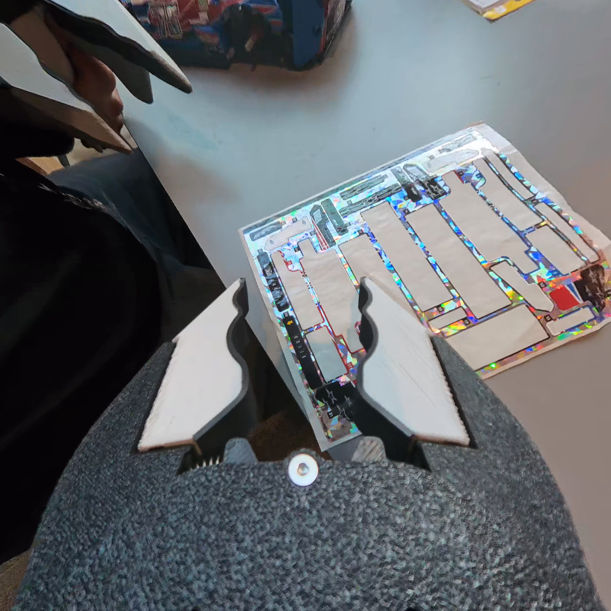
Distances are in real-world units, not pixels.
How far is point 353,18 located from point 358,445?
37.7 cm

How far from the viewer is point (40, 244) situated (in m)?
0.210

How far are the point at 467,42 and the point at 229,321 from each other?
314 mm

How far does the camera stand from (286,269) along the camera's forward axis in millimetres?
181

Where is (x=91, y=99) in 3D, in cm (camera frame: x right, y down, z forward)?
(-17.6, -17.0, 21.1)

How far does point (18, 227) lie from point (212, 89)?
8.21 inches

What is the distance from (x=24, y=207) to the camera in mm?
212

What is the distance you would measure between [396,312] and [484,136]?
0.592ft

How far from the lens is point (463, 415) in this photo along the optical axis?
67 millimetres

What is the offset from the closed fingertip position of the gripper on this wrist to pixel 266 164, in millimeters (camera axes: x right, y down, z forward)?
(-32, -104, 61)

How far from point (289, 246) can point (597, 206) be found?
19.9 centimetres

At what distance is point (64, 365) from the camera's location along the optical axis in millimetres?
202

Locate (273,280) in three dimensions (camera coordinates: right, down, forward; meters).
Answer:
(-0.023, -0.018, 0.180)

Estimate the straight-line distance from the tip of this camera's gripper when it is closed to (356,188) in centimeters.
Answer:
9.3

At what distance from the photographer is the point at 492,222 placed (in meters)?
0.169

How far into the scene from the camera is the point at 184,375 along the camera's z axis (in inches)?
3.03

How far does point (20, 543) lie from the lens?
0.219m

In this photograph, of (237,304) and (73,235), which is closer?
(237,304)

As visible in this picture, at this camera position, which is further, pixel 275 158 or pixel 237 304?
pixel 275 158

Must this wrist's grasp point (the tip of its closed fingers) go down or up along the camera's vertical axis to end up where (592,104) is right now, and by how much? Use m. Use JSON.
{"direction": "up", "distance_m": 0.131}

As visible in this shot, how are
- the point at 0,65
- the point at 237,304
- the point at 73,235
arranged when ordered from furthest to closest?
1. the point at 73,235
2. the point at 0,65
3. the point at 237,304

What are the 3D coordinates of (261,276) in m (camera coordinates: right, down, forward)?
(-0.032, -0.021, 0.183)

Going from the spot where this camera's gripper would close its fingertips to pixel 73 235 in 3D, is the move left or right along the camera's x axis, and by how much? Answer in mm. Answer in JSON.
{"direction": "left", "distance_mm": 210}

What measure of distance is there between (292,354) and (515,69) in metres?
0.285

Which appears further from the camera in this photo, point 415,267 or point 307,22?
point 307,22

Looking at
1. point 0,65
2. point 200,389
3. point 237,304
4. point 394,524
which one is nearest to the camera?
point 394,524

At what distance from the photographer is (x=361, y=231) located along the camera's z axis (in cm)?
18.2
